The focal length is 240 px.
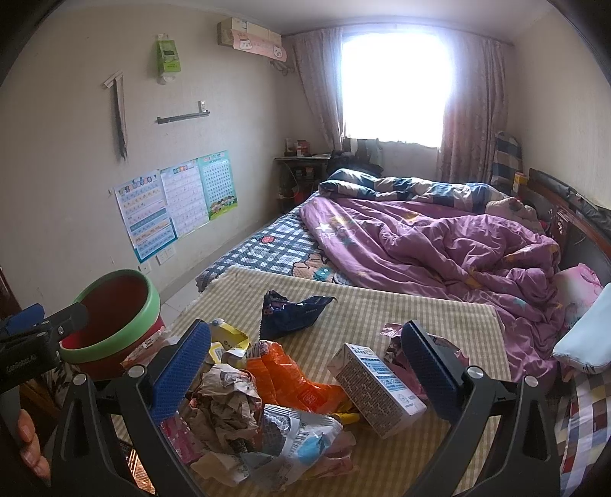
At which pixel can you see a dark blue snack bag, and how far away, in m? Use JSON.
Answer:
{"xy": [290, 312], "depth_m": 0.326}

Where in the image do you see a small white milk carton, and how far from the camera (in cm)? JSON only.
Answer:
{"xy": [378, 390], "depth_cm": 18.8}

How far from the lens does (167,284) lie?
65.00 inches

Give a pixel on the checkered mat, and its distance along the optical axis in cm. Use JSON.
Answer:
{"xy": [382, 306], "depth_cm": 36.8}

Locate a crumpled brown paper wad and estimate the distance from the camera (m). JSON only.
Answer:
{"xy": [225, 398], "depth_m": 0.168}

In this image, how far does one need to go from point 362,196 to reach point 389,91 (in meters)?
1.658

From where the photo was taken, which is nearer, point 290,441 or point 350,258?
point 290,441

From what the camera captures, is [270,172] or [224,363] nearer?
[224,363]

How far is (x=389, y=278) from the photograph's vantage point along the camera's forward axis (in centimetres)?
87.9

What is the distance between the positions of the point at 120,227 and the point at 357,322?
1.603 m

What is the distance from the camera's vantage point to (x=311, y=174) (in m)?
2.843

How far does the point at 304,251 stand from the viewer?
121.2 centimetres

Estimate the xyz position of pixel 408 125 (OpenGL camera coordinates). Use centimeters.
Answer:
(119.0, 153.4, -223.8)

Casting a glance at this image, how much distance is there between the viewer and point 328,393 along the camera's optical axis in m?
0.228

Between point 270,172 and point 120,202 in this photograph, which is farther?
point 270,172

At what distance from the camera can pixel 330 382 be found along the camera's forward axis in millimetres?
257

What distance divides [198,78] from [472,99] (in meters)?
2.750

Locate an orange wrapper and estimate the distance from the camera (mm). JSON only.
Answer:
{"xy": [294, 379], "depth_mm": 228}

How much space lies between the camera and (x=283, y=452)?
138mm

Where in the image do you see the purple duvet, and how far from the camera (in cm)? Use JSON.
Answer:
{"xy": [439, 245], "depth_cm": 94.3}

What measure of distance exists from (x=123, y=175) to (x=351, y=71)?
2.622m

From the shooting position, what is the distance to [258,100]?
7.108ft

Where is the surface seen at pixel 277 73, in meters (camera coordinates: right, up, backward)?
(-0.369, 2.342, -2.292)
